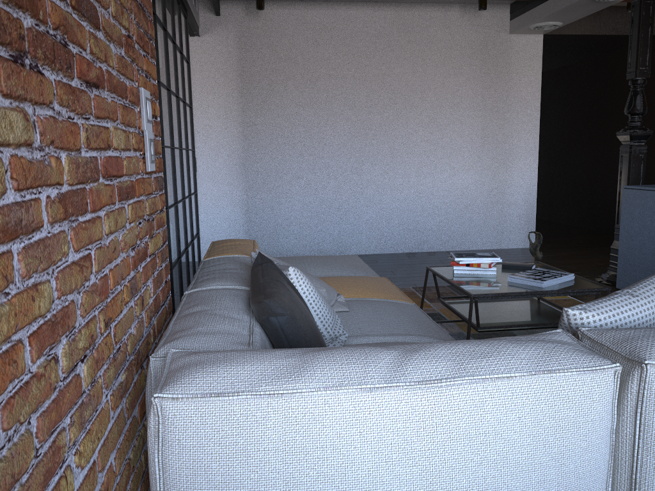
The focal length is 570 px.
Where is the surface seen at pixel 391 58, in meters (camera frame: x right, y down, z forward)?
(0.70, -2.08, 6.18)

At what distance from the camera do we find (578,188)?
332 inches

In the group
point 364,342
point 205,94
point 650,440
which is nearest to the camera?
point 650,440

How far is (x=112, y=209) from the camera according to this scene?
4.53 ft

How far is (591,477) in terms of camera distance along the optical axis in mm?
1264

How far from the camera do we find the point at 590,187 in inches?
321

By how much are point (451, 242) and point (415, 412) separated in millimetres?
5565

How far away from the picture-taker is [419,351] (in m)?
1.31

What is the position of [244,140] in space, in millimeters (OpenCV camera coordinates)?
(-894, -1168, 6119)

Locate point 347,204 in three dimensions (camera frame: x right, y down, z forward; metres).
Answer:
(0.23, -0.50, 6.37)

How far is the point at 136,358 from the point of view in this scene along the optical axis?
1552mm

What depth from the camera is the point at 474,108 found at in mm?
6381

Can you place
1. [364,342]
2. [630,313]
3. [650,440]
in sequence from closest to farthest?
[650,440]
[630,313]
[364,342]

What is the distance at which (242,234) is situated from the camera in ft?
20.6

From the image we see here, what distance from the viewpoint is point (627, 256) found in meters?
4.44

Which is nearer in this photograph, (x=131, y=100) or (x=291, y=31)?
(x=131, y=100)

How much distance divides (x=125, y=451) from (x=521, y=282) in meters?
2.32

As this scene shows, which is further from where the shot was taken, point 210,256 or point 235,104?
point 235,104

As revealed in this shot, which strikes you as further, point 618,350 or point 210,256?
point 210,256

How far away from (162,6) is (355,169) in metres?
3.09

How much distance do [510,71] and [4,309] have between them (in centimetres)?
647

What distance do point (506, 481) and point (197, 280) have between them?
1.46 meters

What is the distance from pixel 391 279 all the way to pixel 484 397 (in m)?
3.95
